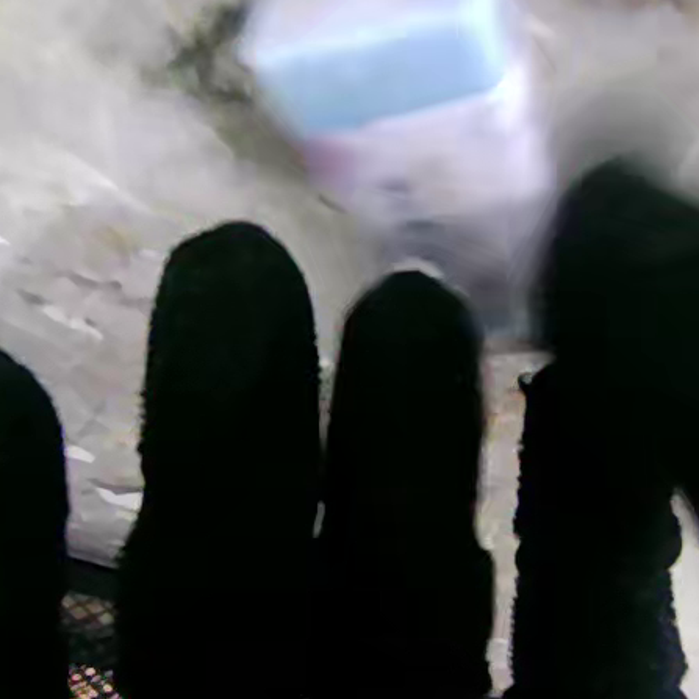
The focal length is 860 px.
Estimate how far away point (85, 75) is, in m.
0.09
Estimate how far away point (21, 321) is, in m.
0.13
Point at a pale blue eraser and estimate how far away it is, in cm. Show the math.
Pixel: (376, 43)
Edge pixels: (252, 68), (509, 0)
Span in pixels = sqrt((509 - 252)^2 + (68 - 0)^2) = 266 px
Physical span: about 2.4 cm
Depth = focal length * physical span / span in pixels = 860 * 2.4 / 266 = 7.8 cm
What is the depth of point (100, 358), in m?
0.14
